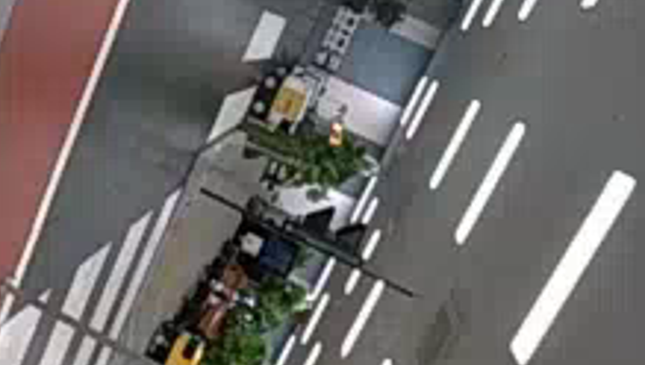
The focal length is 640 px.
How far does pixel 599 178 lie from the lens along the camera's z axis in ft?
13.734

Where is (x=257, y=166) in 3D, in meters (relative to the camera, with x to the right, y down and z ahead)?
(-1.047, -0.260, 10.058)

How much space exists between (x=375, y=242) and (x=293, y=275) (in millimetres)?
4575

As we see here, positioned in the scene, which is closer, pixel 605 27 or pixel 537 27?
pixel 605 27

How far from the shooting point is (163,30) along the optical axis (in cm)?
358.9

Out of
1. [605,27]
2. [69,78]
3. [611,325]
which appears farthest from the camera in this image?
[605,27]

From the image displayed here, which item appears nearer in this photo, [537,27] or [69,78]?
[69,78]

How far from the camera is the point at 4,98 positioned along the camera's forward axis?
2.155 meters

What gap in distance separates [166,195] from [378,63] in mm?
10263

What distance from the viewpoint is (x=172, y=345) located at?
907.6cm

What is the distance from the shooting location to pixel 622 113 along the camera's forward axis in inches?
168.03

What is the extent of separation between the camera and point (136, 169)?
436.2 cm

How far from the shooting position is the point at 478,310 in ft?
16.603

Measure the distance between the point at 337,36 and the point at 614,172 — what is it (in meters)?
11.371

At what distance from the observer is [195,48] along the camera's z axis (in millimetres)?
4444

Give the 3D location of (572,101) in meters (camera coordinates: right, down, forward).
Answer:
(1.911, -0.637, 5.226)

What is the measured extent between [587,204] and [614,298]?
91.0 centimetres

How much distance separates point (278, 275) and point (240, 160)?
6.046 metres

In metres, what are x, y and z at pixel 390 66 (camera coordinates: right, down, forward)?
(1.532, -2.741, 15.228)

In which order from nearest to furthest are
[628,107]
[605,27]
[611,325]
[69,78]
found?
1. [69,78]
2. [611,325]
3. [628,107]
4. [605,27]

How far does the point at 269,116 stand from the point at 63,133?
6.034 metres

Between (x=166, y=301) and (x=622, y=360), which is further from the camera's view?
(x=166, y=301)

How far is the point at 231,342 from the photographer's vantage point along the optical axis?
1077.0 cm
